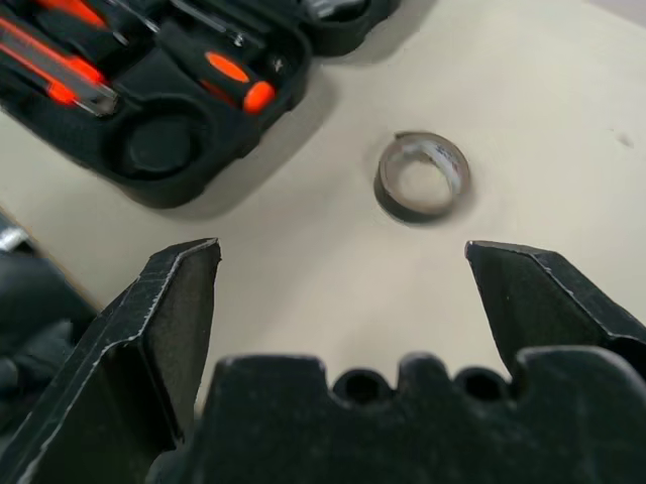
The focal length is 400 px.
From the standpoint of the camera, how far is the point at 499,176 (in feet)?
0.767

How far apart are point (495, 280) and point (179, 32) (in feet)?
0.794

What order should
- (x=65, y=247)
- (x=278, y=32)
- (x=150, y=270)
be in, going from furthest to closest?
(x=278, y=32), (x=65, y=247), (x=150, y=270)

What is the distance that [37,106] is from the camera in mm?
217

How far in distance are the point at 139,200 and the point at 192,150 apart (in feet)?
0.126

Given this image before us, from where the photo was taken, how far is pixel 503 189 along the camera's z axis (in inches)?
9.08

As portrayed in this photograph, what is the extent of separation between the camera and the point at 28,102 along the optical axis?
0.713 ft

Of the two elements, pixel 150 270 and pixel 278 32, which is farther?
pixel 278 32

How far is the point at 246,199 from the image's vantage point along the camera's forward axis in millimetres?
225

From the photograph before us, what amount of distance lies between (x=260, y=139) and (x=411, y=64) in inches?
4.44

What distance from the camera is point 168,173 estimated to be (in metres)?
0.212

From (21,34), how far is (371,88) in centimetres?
21.5

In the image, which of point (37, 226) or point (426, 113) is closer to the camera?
point (37, 226)

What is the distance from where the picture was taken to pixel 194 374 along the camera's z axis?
0.074 metres

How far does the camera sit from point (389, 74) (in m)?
0.259

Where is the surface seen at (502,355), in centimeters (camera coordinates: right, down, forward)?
(4.1, 2.6, 8.9)

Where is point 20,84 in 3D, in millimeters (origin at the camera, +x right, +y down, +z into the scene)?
(-168, -86, 222)

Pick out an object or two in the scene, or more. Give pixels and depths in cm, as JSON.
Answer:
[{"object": "tape roll", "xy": [423, 174], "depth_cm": 23.3}]
